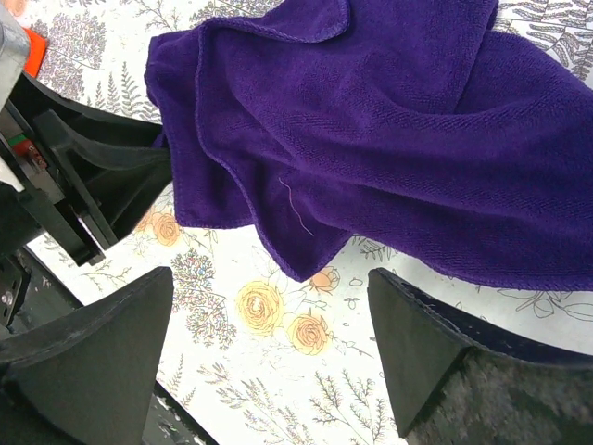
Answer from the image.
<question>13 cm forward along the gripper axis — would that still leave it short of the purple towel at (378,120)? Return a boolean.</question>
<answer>False</answer>
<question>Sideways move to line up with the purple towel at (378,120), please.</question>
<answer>Right: 5.4 cm.</answer>
